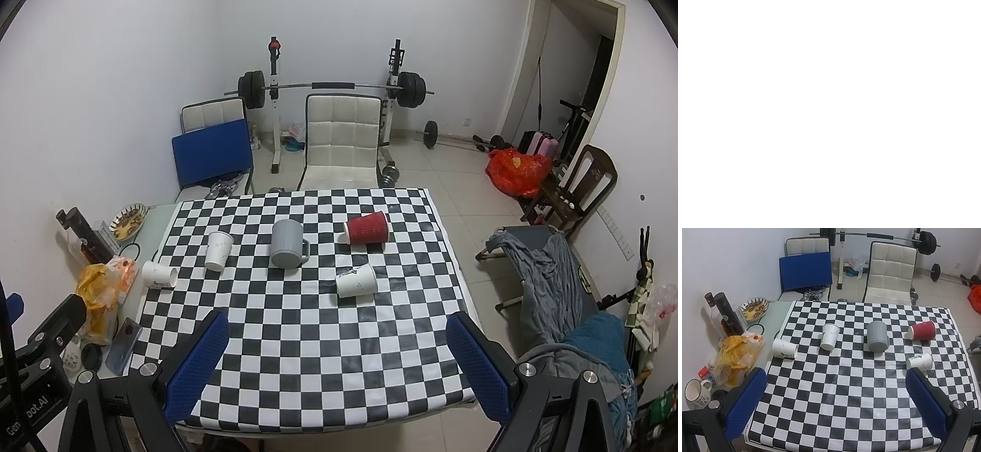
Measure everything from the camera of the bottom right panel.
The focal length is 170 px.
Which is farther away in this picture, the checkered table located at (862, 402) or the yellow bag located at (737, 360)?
checkered table
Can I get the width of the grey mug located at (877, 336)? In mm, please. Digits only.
84
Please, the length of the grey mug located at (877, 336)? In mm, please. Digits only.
133
